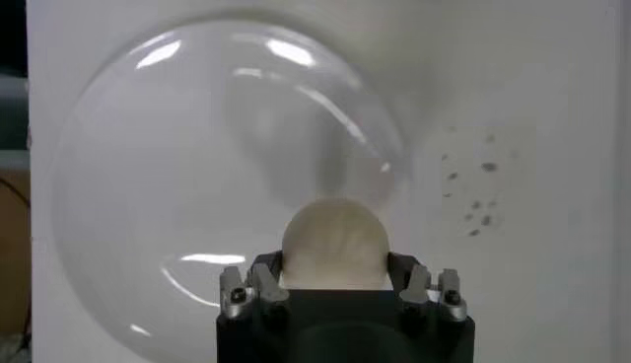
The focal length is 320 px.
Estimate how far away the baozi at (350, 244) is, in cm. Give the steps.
True size: about 7.6 cm
Edges: (282, 244), (388, 244)
Apparent size = 388 - 282 = 106 px
Depth = focal length * true size / apparent size = 320 * 7.6 / 106 = 22.9 cm
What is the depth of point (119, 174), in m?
0.295
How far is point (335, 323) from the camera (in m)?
0.142
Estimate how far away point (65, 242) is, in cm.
27.9
